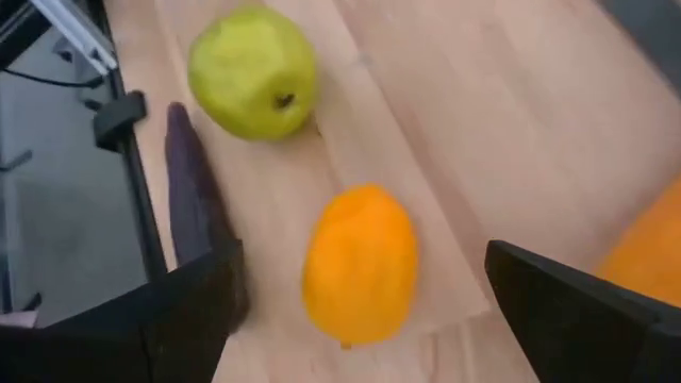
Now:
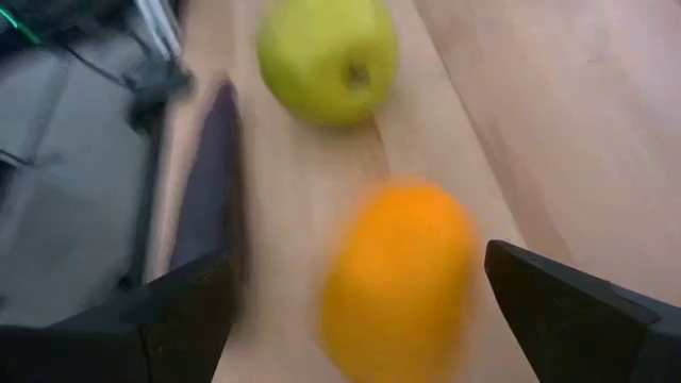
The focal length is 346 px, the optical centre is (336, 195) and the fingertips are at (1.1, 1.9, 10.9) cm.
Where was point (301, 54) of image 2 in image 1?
[232, 101]
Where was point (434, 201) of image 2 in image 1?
[376, 203]
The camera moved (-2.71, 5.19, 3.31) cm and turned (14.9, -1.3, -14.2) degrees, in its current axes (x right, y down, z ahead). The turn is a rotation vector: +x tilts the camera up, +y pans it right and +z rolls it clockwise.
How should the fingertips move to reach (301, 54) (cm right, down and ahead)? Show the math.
In image 1: (232, 101)
Lens distortion: small
With the camera's turn undone = (232, 101) rotated by (-14.9, 1.3, 14.2) degrees = (259, 172)
Parallax in y = 172 - 54 = 118 px
Pixels from centre = 172 - 195 = -23 px
Depth = (focal length · move down - pixels from centre · move ahead) / parallax = (346 · 5.19 - (-23) · 3.31) / 118 = (1795.74 - (-76.13)) / 118 = 1871.87 / 118 = 15.9 cm
Right of the camera = (x - centre x) · depth / focal length = (301 - 336) · 15.9 / 346 = -1.6 cm
Down from the camera = (y - centre y) · depth / focal length = (54 - 195) · 15.9 / 346 = -6.5 cm
Offset = (right, down, depth) - fingertips = (-1.6, -6.5, 15.9) - (1.1, 1.9, 10.9) = (-2.7, -8.4, 5.0) cm
Would the fingertips close on that exact spot? no
